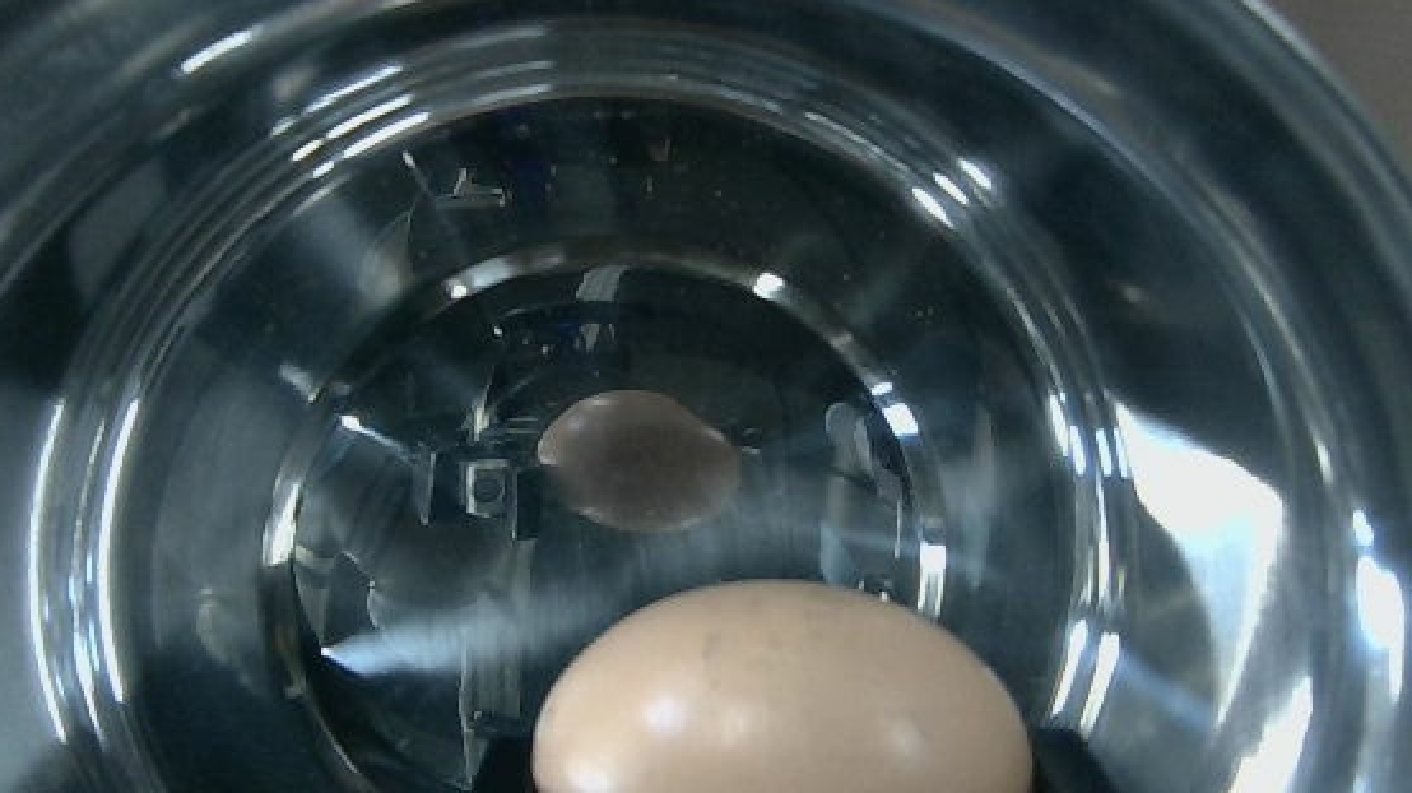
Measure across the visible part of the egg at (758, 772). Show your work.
Actual span ≈ 5.8 cm
Edges: (533, 772), (1028, 772)
Span in the image = 1028 − 533 = 495 px
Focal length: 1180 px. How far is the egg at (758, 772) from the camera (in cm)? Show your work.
Depth = focal length × actual span / span in the image = 1180 × 5.8 / 495 = 13.8 cm
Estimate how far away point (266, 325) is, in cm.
19.8
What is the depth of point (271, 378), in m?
0.205
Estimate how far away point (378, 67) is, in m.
0.169
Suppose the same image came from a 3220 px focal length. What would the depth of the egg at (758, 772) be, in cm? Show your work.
Depth = focal length × actual span / span in the image = 3220 × 5.8 / 495 = 37.7 cm
